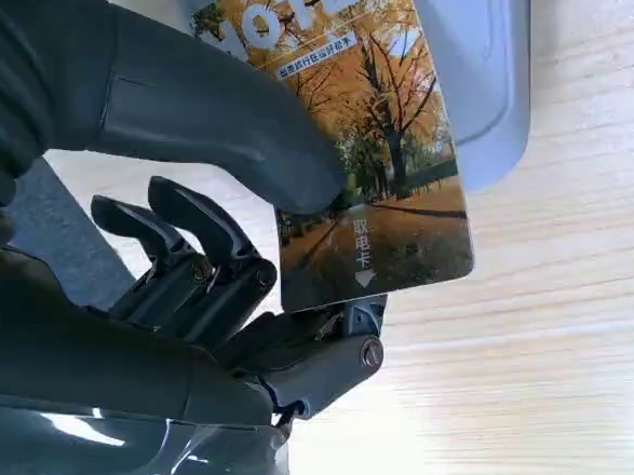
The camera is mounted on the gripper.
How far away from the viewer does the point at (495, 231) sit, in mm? Roughly 162mm.
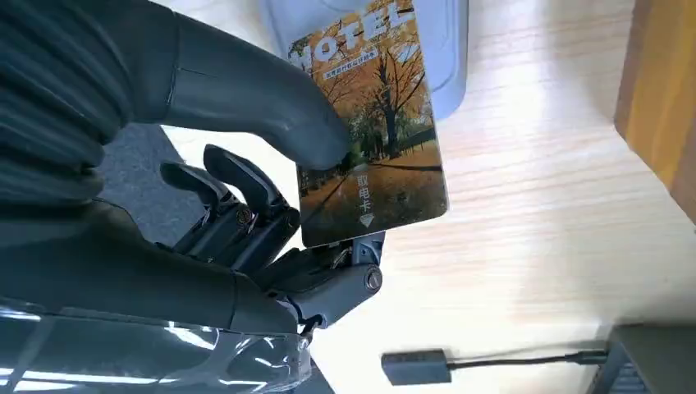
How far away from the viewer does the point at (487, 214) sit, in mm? Roughly 251mm.
